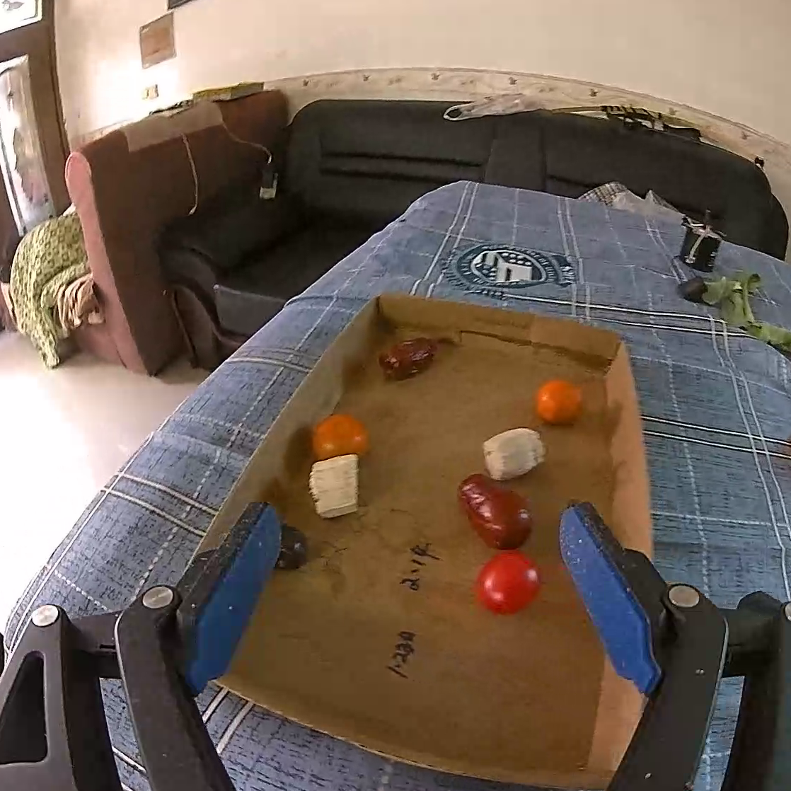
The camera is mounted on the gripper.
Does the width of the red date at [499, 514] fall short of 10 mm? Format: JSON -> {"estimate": false}
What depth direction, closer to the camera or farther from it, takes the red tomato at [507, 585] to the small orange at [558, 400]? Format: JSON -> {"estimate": "farther"}
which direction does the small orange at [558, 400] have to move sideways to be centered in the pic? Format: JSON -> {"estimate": "left"}
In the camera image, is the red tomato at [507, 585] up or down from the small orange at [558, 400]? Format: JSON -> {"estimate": "down"}
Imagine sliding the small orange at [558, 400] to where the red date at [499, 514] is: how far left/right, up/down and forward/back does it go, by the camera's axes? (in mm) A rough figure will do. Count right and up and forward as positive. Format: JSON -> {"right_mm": -52, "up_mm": -55, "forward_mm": -71}
